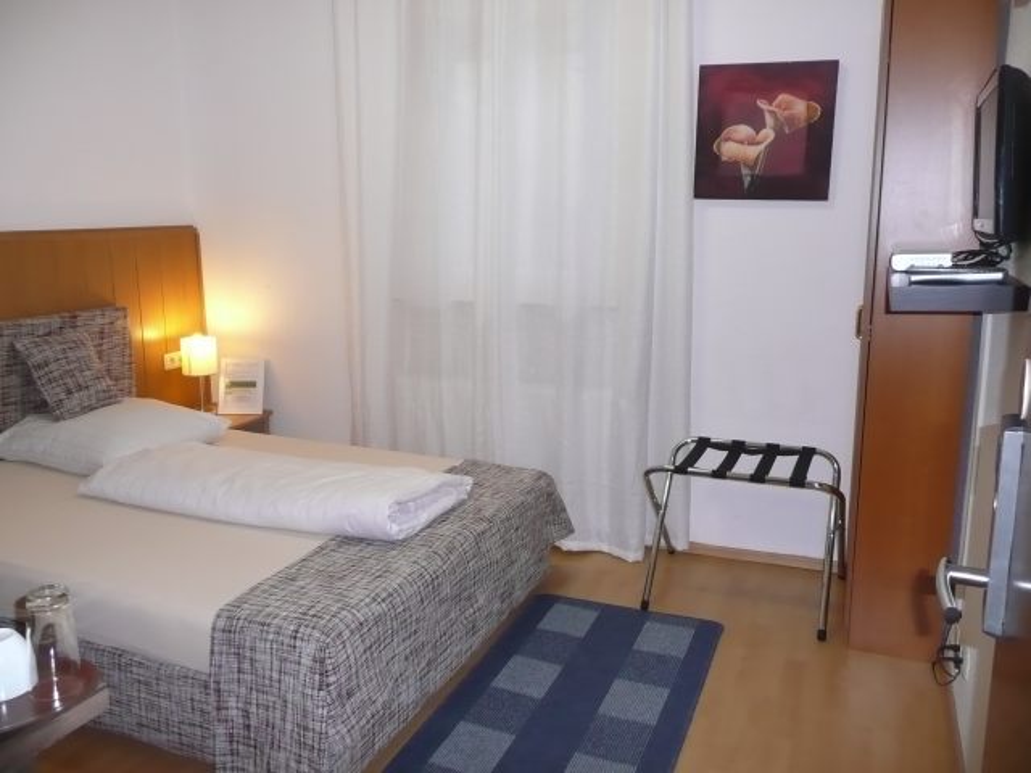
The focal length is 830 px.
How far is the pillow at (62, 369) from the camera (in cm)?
344.3
